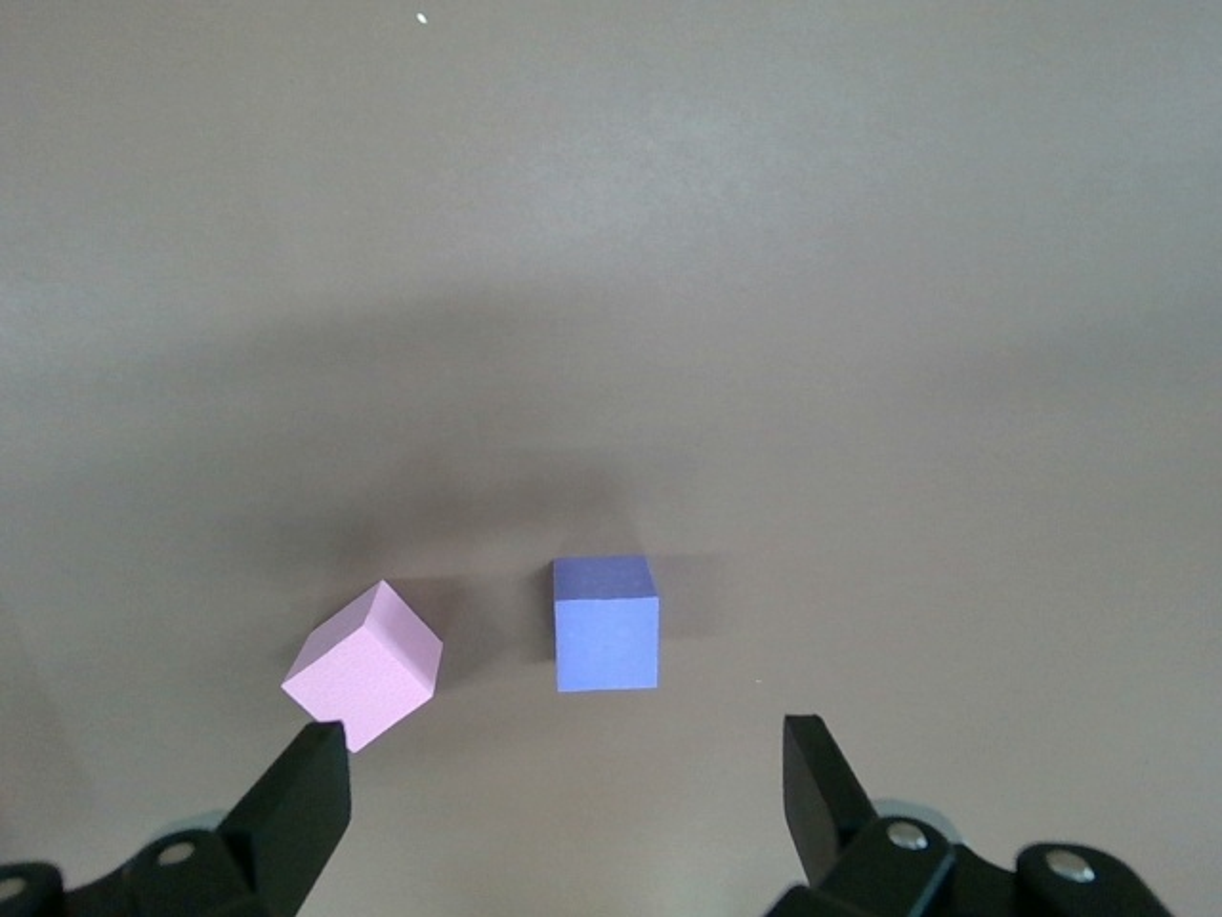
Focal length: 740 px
The true width of the loose purple block located at (606, 621) is 0.060m.
Looking through the camera, the loose pink block located at (365, 667) is about 0.414m away.
Looking through the camera, the loose purple block located at (606, 621) is about 0.425m away.
